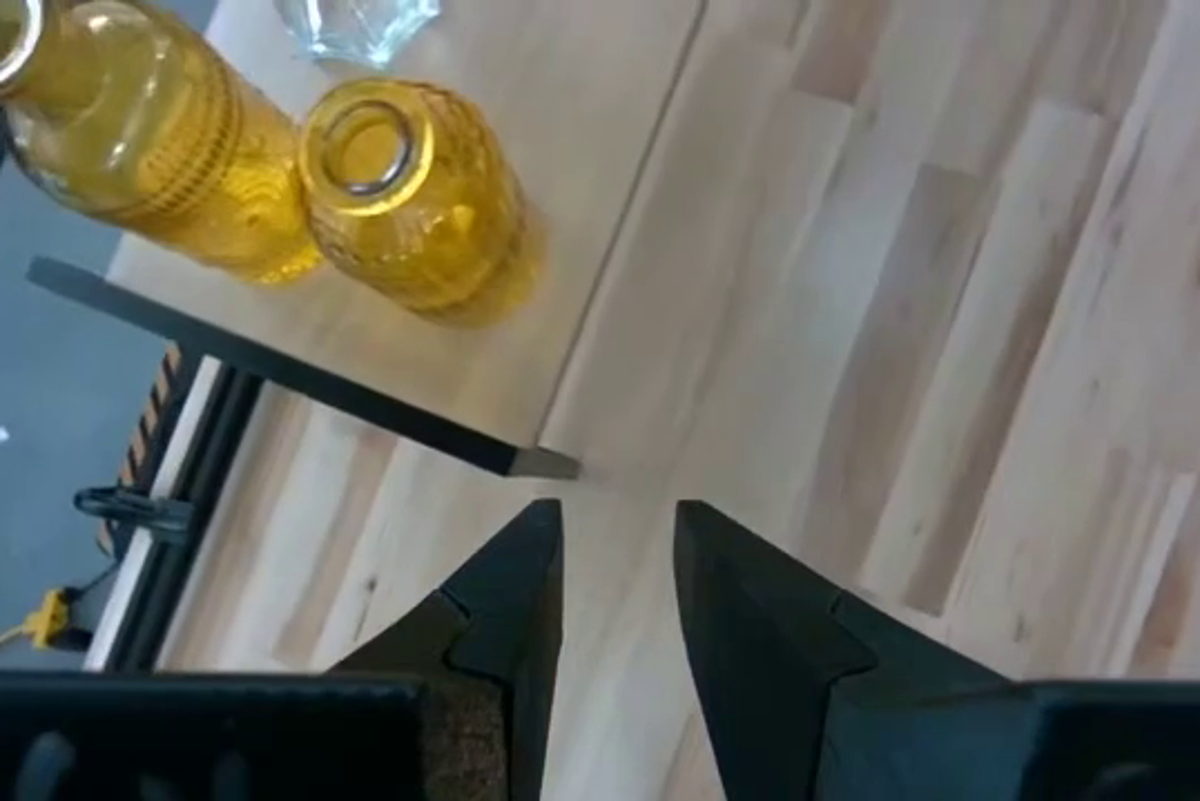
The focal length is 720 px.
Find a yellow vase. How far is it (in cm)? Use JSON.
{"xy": [427, 226], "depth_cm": 19.3}
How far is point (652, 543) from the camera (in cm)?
40.0
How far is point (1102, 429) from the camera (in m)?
0.368
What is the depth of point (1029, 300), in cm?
37.9
